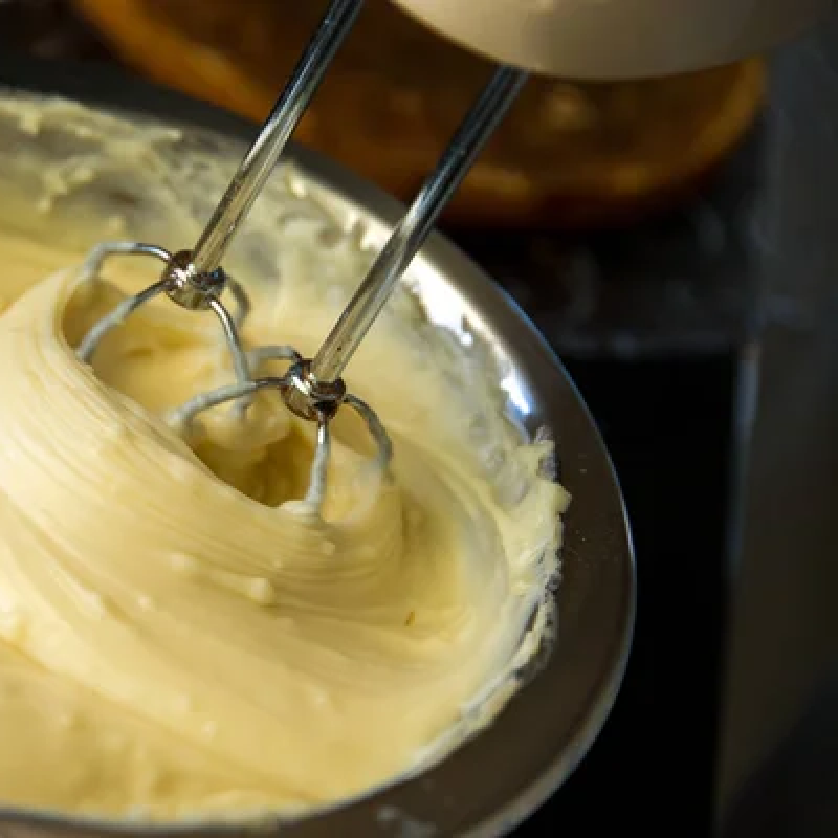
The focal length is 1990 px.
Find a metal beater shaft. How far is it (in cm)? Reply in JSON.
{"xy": [415, 223], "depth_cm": 40.9}
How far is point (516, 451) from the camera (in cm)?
44.5
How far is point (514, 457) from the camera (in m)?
0.445
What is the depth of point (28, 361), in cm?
41.7
